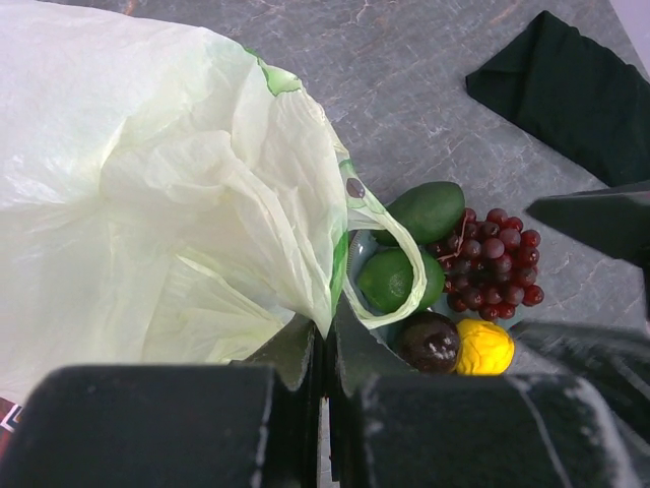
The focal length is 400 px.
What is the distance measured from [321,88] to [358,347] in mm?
426

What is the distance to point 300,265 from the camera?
11.0 centimetres

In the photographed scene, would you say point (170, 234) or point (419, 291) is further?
point (419, 291)

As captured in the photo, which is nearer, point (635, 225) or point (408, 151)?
point (635, 225)

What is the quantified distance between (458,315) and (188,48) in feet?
1.276

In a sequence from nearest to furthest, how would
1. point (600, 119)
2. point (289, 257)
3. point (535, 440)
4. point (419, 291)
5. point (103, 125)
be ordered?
point (535, 440), point (289, 257), point (103, 125), point (419, 291), point (600, 119)

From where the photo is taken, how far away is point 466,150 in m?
0.511

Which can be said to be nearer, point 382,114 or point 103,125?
point 103,125

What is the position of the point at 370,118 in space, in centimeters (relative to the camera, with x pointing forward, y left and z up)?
(47.6, -4.7, 15.2)

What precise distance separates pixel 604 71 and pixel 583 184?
0.176 m

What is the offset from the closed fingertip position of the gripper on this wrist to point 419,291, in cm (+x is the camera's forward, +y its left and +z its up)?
(20.4, -8.1, -2.2)

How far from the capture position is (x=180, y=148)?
5.38 inches

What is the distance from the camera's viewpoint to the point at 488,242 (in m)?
0.390

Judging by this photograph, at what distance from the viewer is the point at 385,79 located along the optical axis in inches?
19.50

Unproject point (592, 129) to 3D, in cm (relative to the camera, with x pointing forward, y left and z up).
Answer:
(56.3, -37.4, 16.6)

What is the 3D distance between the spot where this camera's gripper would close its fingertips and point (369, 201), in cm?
21.4

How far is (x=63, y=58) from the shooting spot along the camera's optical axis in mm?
142

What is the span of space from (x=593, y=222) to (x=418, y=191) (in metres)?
0.189

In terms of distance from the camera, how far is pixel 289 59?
1.504 feet

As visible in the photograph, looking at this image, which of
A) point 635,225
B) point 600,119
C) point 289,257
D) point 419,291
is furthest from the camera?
point 600,119

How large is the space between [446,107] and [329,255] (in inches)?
18.52

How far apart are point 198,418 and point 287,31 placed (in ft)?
1.682

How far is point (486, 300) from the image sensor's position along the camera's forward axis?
0.415 meters

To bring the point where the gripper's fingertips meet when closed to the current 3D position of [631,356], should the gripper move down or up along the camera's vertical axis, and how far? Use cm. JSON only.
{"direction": "down", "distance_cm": 2.6}

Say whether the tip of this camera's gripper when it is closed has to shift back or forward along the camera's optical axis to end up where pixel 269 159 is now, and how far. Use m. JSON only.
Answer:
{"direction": "back", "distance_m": 0.020}

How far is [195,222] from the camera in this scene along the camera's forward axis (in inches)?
5.65

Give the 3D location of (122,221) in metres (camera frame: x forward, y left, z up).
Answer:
(0.155, 0.082, 0.010)
